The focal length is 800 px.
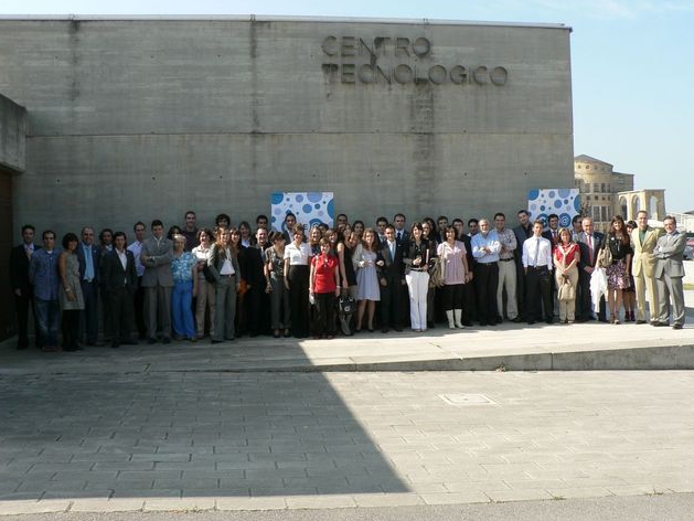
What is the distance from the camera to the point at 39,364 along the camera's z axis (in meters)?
11.1

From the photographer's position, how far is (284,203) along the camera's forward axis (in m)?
15.4

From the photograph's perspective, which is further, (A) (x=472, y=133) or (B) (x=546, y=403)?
(A) (x=472, y=133)

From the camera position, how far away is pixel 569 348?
11096mm

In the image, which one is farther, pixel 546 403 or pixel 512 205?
pixel 512 205

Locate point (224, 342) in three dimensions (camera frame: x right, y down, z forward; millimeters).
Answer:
(-2026, 1359, 13156)

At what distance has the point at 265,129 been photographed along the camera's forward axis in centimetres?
1553

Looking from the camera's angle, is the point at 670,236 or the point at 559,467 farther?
the point at 670,236

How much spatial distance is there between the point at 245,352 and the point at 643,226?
7.10 meters

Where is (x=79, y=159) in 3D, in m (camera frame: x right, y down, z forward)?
(-5.08, -1.92, 15.12)

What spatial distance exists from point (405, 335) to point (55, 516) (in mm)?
9222

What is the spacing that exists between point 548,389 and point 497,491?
14.0 feet

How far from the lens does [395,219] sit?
48.1 ft

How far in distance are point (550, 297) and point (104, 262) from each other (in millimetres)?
7939

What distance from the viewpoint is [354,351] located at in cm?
1181

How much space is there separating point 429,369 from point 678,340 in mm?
3663

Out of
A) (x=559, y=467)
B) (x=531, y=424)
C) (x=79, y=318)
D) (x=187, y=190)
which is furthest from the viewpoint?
(x=187, y=190)

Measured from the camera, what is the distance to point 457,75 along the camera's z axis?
16.1 metres

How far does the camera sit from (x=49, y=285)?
1246 cm

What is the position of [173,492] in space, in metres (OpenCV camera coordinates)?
(-1.18, 1.58, 5.42)

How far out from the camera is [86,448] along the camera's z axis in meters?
6.60

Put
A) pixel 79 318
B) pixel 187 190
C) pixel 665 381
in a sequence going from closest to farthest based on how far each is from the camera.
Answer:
1. pixel 665 381
2. pixel 79 318
3. pixel 187 190

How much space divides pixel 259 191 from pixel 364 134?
7.86 feet
